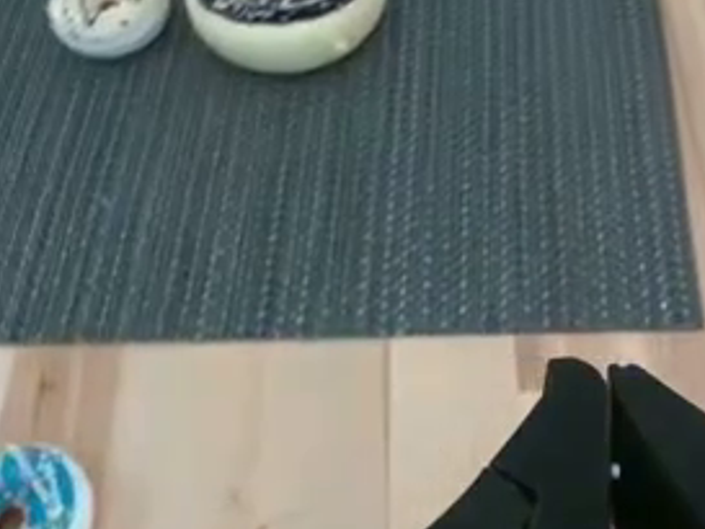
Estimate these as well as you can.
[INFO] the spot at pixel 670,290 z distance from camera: 0.285 metres
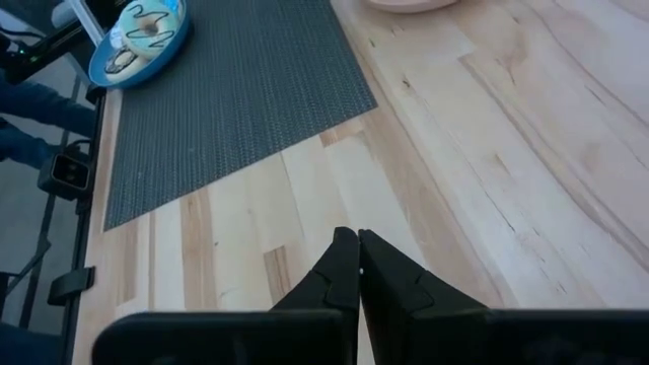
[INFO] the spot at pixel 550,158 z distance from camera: 0.248 metres
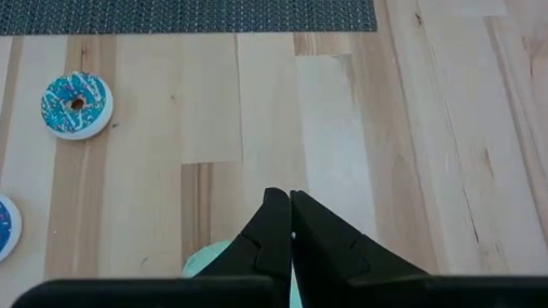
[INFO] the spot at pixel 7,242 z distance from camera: 0.210 metres
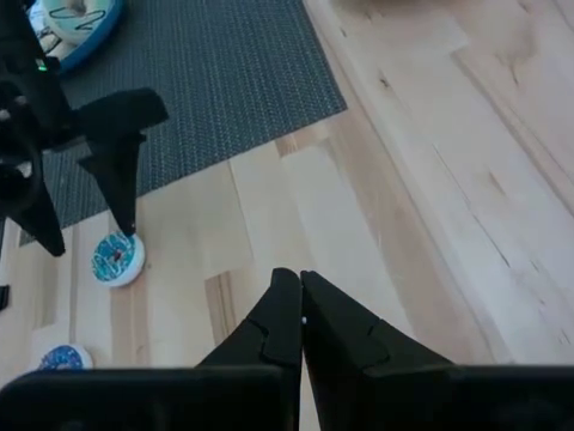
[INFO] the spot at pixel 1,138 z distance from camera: 0.232 metres
